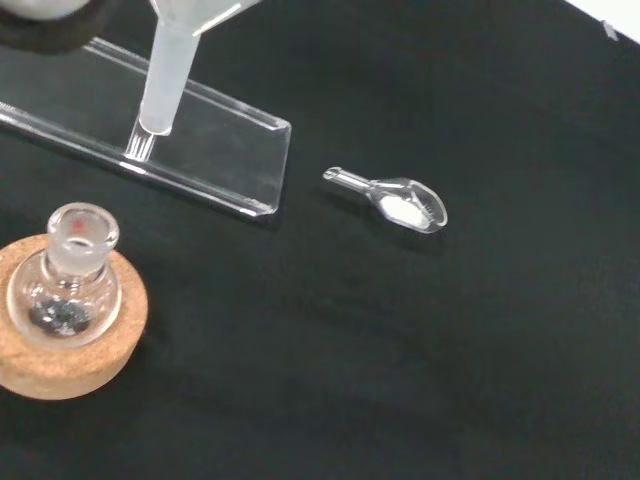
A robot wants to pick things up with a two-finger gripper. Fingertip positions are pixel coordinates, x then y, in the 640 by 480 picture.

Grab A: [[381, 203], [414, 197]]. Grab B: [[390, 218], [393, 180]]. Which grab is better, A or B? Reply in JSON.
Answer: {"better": "B", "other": "too_narrow"}

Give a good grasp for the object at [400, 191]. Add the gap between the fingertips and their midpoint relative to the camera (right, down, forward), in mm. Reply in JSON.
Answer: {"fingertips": [[392, 177], [393, 222]], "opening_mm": 49, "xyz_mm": [56, -34, 488]}

